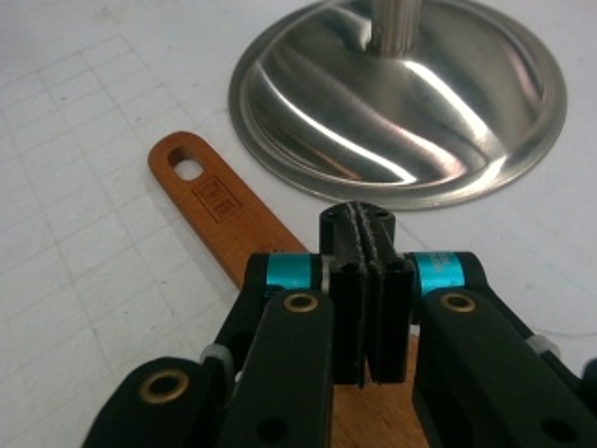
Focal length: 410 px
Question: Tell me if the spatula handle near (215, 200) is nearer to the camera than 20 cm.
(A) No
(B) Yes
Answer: (B) Yes

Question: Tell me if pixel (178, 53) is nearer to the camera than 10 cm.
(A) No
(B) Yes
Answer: (A) No

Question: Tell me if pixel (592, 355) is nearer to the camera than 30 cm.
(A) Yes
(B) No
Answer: (A) Yes

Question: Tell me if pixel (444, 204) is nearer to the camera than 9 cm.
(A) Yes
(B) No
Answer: (B) No

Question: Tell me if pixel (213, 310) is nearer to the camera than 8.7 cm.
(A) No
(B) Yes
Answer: (A) No

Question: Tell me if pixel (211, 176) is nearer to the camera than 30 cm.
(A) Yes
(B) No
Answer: (A) Yes

